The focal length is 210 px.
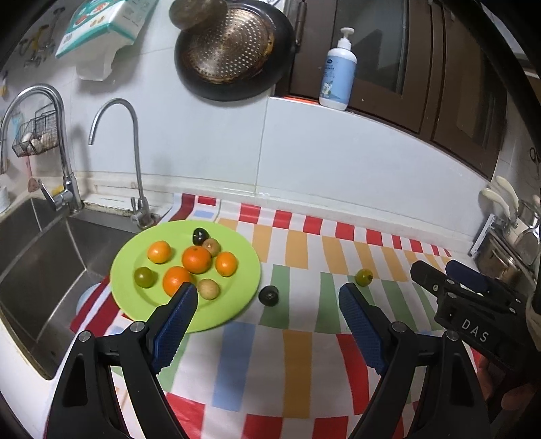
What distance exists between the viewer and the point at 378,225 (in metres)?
0.435

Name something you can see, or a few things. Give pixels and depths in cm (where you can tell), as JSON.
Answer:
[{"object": "hanging pan", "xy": [233, 51]}, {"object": "striped mat", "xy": [298, 341], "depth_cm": 21.8}, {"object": "dark fruit", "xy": [269, 294], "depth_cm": 25.0}, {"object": "steel sink", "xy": [37, 257]}, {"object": "pump bottle", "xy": [338, 74], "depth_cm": 29.3}, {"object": "green plate", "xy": [243, 287], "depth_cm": 26.0}]

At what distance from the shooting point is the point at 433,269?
122 millimetres

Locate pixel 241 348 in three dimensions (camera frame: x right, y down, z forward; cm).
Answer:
(-2.9, 13.2, 20.3)

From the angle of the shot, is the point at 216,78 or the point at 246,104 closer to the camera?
the point at 216,78

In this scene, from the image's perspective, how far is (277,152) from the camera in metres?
0.386

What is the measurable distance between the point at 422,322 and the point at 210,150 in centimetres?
50.9

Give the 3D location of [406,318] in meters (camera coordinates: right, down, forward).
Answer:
(0.218, 0.140, 0.253)

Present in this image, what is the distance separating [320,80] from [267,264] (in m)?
0.392

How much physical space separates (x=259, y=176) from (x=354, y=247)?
0.245 m

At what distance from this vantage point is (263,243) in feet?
1.218

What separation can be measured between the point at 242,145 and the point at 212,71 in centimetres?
16.1

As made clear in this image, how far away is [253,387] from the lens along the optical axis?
0.541 feet

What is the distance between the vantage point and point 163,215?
40.2 cm

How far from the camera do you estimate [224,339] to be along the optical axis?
0.683 feet

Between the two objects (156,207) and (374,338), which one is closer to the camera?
(374,338)

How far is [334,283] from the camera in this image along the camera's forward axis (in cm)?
30.9

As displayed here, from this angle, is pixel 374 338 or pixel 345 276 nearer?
pixel 374 338
